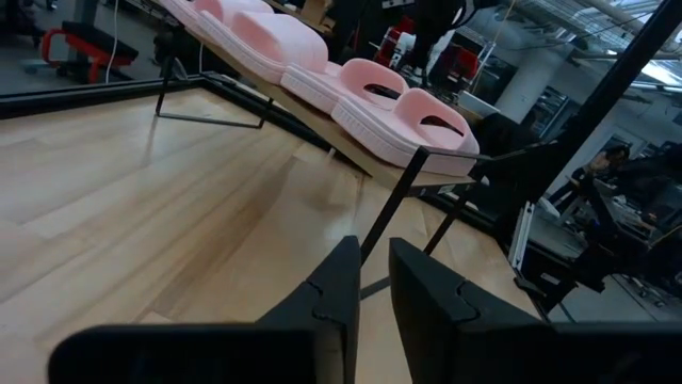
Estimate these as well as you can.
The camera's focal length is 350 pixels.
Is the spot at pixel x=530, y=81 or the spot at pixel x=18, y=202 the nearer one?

spot at pixel x=18, y=202

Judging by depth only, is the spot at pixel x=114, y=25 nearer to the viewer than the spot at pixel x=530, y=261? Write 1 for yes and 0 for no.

0

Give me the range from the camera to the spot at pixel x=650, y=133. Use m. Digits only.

3.85

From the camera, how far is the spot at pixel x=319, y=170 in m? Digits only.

0.65

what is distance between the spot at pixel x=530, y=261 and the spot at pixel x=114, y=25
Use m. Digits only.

3.17

